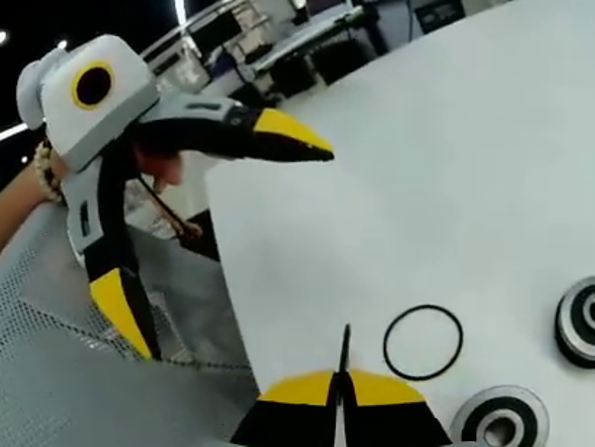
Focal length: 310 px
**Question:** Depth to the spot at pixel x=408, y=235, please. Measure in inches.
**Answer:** 7.8 in

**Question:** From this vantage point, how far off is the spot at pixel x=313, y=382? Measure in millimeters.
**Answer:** 87 mm

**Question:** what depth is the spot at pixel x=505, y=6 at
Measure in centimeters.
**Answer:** 53.1 cm

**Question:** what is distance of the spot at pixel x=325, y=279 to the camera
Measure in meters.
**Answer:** 0.211 m

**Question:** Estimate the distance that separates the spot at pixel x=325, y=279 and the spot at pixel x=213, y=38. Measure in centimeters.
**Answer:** 334.7 cm

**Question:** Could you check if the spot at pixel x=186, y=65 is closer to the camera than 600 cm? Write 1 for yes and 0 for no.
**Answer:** 1

